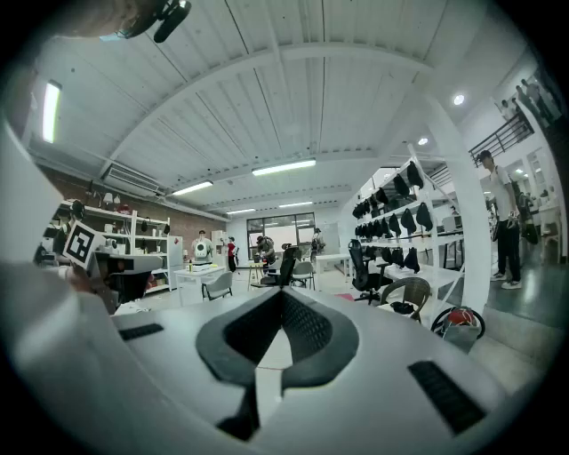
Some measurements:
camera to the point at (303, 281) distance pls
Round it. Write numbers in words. eleven feet
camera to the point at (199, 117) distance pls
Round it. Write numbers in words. four feet
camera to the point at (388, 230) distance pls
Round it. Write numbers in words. five feet
